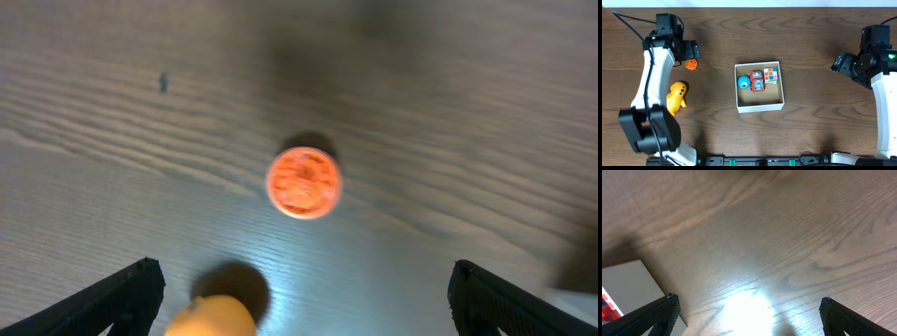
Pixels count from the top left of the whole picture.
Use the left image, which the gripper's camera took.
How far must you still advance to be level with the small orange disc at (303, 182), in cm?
about 12 cm
